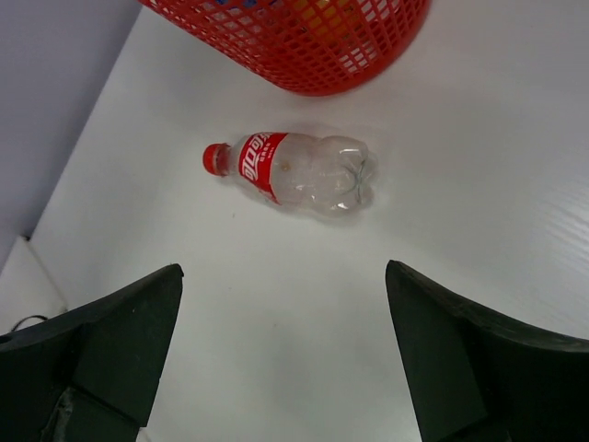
<question>Teleop check — nudging the hand 6 cm forward, would it still be short of the red-labelled bottle at pixel (294, 170)?</question>
<answer>Yep.</answer>
<question>how much left or right till im lined up with the red-labelled bottle at pixel (294, 170)
Use a full sentence.</question>
<answer>With respect to the gripper tips, the lateral displacement of the red-labelled bottle at pixel (294, 170) is 0.5 cm right.</answer>
